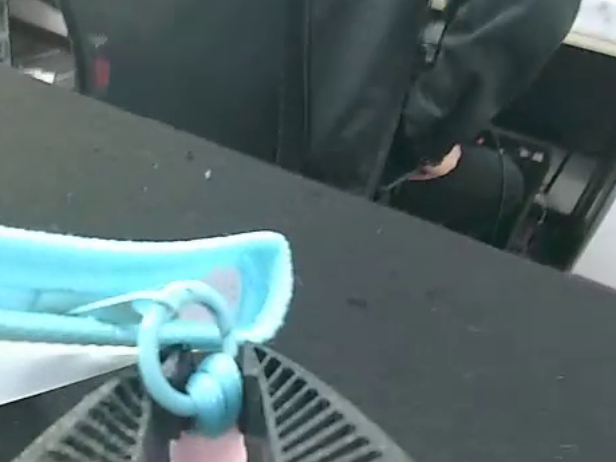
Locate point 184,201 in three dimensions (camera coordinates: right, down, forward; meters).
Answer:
(-0.085, -0.020, 0.411)

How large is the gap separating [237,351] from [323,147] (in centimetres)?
49.4

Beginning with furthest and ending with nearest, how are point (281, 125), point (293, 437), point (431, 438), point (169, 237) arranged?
point (281, 125) > point (169, 237) > point (431, 438) > point (293, 437)

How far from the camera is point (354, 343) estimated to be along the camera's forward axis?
32.6 cm

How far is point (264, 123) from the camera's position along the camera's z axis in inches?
23.91

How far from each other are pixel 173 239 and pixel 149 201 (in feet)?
0.15

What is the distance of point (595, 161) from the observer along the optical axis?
3.574ft

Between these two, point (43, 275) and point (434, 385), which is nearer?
point (43, 275)

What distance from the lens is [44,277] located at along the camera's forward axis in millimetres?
121

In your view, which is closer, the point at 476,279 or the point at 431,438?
the point at 431,438

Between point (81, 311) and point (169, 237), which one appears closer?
point (81, 311)

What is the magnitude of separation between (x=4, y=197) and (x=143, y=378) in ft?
1.03

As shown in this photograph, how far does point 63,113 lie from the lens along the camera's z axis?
0.49m

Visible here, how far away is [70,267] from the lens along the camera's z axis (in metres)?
0.12

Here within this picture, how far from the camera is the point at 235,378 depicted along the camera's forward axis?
12.5 centimetres

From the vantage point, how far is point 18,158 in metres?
0.42

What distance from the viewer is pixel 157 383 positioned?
11.2 cm

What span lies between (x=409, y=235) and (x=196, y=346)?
1.021 feet

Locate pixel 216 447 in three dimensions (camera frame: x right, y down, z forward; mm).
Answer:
(-19, 46, 125)

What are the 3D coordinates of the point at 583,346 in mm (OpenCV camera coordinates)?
(156, 66, 362)

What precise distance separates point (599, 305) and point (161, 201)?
288 mm

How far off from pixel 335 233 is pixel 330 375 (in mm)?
129

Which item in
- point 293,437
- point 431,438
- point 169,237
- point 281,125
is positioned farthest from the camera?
point 281,125
